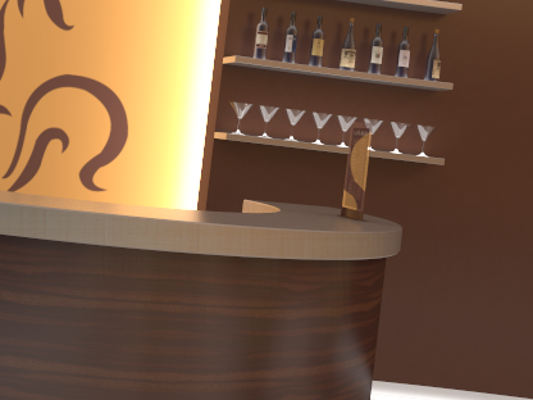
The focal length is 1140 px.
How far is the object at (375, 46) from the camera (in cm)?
641.6
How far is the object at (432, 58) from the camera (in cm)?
644.9
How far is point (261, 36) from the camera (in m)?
6.264
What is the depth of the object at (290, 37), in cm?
633.8
